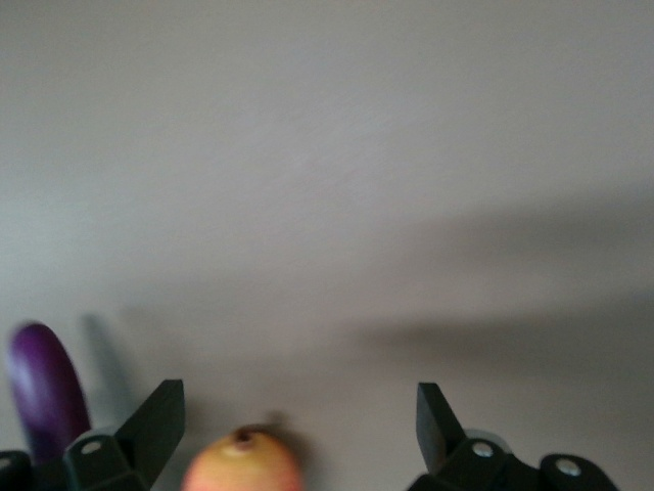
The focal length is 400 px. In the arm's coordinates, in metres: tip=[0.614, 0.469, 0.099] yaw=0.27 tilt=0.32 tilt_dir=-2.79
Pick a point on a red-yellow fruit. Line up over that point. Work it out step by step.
Red-yellow fruit: at (248, 460)
Going straight down, the gripper lands at: (358, 319)
Offset right in the picture ≈ -0.061 m
Offset up in the picture ≈ -0.085 m
Picture right, in the arm's axes = (cos(yaw), sin(yaw)) = (cos(0.27), sin(0.27)) = (0.964, 0.267)
Picture up, in the arm's axes = (-sin(yaw), cos(yaw)) = (-0.267, 0.964)
Move = offset right * picture right + offset up * picture up = -0.061 * (0.964, 0.267) + (-0.085) * (-0.267, 0.964) = (-0.036, -0.098) m
Goal = tip + move = (0.614, 0.469) + (-0.036, -0.098) = (0.578, 0.371) m
Length of the move = sqrt((-0.036)^2 + (-0.098)^2) = 0.104 m
Lined up before moving (within 0.02 m)? 0.104 >= 0.02, so no
